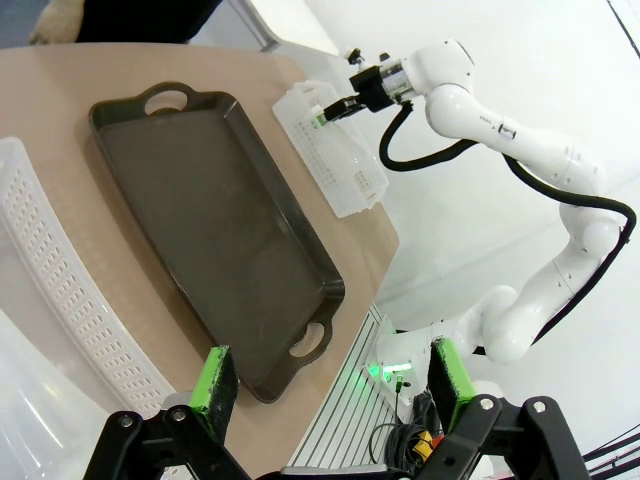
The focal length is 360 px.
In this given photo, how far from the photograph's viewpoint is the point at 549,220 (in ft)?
4.24

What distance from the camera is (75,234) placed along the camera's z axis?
289mm

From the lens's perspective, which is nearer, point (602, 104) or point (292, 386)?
point (292, 386)

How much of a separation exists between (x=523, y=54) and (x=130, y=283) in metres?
1.42

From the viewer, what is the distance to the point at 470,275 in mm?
1530

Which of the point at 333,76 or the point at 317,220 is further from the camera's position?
the point at 333,76

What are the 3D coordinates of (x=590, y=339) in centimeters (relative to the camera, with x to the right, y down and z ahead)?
(116.9, 40.8, 122.0)

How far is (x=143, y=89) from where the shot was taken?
42.7 centimetres

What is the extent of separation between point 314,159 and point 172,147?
0.32 meters

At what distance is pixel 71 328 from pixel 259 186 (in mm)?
364

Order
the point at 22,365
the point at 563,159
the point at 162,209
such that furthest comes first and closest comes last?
1. the point at 563,159
2. the point at 162,209
3. the point at 22,365

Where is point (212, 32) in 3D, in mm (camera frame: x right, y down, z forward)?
(-466, -924, 1344)

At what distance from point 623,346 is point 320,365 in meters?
1.51

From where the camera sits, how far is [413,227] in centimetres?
154.3

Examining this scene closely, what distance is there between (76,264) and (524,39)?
1.46 metres

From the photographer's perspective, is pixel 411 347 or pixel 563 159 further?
pixel 411 347

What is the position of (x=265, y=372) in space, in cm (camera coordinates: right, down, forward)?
(-6.6, 15.6, 42.2)

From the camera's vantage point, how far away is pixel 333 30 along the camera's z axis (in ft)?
4.29

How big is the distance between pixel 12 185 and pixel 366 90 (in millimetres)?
626

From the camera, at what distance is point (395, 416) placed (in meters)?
0.90

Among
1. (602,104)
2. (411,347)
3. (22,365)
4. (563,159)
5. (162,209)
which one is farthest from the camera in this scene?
(602,104)

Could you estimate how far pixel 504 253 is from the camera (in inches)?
56.16

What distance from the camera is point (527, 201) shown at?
1.30 metres
